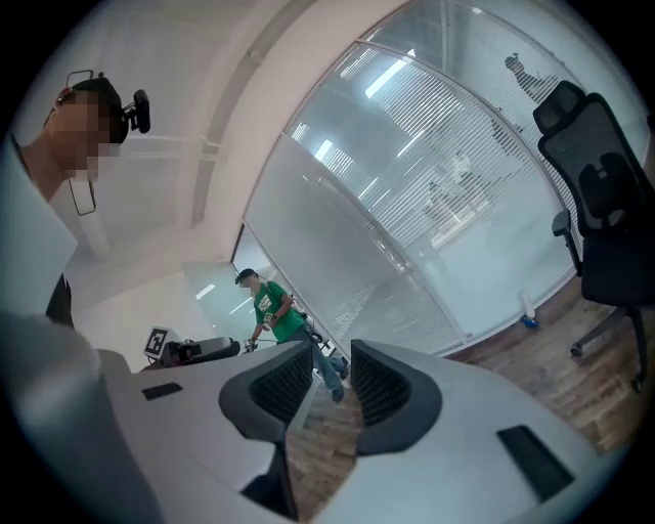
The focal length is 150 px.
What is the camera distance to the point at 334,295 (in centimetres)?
130.3

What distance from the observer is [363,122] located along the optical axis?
779 mm

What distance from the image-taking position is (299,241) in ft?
4.37

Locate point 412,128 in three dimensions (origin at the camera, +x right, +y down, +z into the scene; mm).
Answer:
(480, -768, 655)

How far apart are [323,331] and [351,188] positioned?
1.29 meters

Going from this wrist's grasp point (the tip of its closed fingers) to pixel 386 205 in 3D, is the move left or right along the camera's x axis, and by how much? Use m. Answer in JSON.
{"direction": "right", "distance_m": 0.356}

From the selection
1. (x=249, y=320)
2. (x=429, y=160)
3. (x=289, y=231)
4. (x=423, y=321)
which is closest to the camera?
(x=429, y=160)

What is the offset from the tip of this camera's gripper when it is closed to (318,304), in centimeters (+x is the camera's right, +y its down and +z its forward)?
(-9.2, 34.8, 132.6)

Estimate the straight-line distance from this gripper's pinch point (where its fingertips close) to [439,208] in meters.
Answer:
0.95

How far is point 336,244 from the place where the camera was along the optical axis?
3.781 ft

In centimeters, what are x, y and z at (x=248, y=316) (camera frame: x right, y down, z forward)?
(-114.2, 76.9, 196.7)

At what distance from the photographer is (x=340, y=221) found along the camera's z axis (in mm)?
1079

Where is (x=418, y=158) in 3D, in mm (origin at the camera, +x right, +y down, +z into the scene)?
(501, -588, 704)

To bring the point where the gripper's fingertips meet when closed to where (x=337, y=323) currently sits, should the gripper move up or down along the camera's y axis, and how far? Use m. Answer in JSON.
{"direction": "down", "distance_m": 0.524}

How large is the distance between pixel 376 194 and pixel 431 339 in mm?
1101

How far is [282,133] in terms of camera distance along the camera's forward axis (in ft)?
3.60

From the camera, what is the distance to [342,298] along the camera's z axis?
1265 mm

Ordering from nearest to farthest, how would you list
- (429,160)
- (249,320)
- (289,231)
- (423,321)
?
1. (429,160)
2. (423,321)
3. (289,231)
4. (249,320)

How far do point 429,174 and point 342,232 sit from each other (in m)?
0.67

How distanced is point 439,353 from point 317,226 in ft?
4.55

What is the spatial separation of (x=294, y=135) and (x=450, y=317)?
1814 millimetres

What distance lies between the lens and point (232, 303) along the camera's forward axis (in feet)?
6.30

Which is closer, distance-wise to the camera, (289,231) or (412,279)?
(412,279)

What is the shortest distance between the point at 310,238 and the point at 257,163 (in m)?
1.00

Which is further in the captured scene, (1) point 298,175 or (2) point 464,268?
(1) point 298,175

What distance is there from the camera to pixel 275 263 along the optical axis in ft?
5.20

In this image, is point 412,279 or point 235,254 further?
point 235,254
